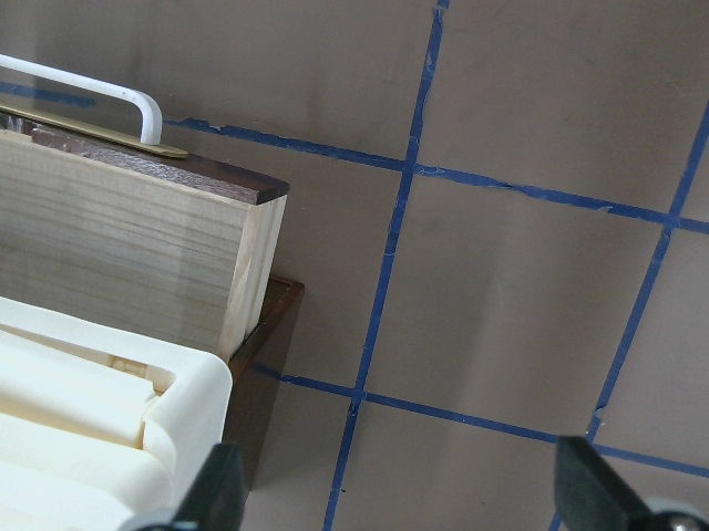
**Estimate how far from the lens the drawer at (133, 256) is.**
Approximately 385 millimetres

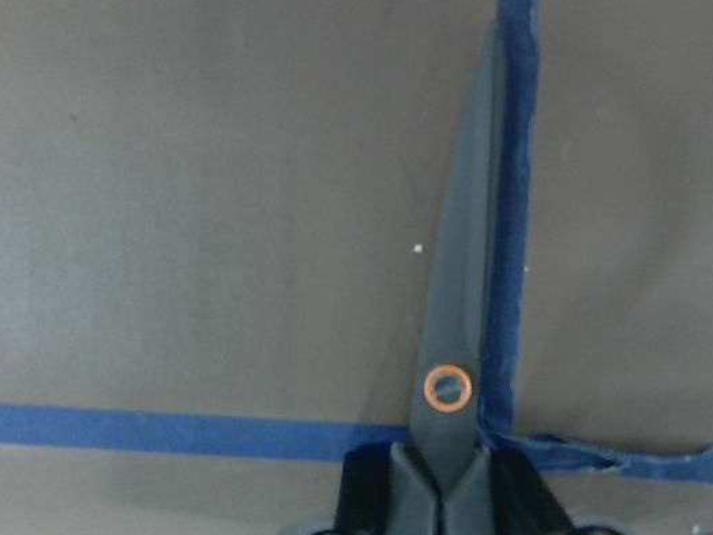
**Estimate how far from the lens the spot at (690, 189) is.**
Approximately 144 millimetres

